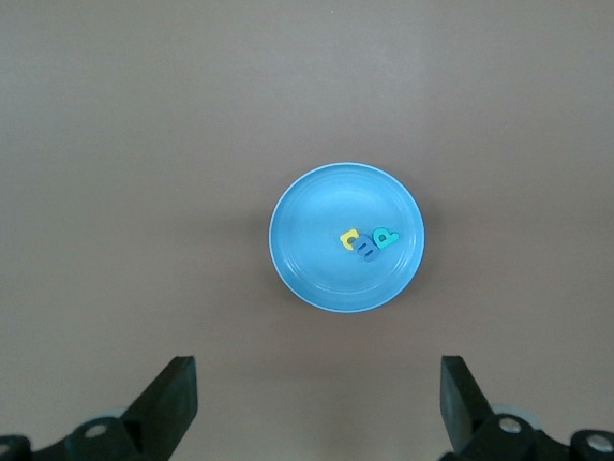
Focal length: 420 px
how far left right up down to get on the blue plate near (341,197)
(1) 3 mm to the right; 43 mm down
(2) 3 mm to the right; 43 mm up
(2) 3 mm to the right; 43 mm up
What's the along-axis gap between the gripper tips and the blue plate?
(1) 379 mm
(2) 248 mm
(1) 379 mm
